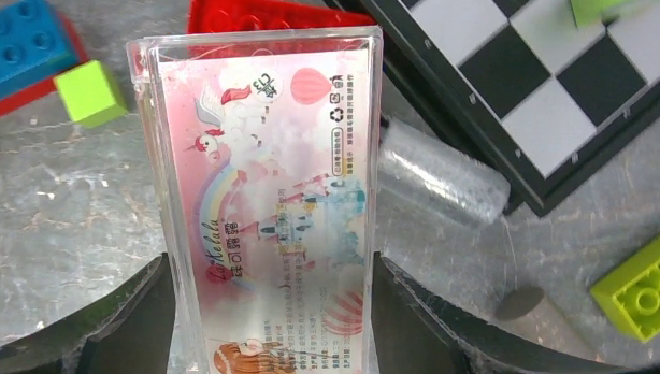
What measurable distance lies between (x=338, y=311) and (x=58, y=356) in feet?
0.282

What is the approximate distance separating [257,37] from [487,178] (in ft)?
0.552

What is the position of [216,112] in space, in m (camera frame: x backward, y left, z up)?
(-0.114, 0.028, 0.018)

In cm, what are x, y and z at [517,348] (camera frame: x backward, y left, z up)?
(-7.9, -3.1, -2.7)

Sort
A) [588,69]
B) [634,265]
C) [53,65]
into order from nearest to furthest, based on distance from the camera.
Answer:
[53,65]
[588,69]
[634,265]

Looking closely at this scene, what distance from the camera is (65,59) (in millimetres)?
224

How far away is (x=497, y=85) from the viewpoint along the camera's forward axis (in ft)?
0.799

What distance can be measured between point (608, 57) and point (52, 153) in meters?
0.299

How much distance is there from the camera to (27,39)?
21.4 centimetres

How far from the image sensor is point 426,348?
94 mm

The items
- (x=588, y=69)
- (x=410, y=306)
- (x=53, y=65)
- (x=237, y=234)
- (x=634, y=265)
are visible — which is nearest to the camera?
(x=410, y=306)

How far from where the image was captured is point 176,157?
117 millimetres

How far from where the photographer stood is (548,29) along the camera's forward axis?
248mm

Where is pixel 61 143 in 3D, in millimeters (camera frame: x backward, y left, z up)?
(-249, 152, 25)

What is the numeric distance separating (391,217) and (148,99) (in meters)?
0.184

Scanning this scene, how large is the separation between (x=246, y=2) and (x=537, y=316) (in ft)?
0.737

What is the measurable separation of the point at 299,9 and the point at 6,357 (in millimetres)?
218

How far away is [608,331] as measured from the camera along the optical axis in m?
0.288

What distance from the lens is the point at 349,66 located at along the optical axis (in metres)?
0.114

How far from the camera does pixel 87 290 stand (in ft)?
0.814

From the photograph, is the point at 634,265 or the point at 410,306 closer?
the point at 410,306

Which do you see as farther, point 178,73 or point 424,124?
point 424,124
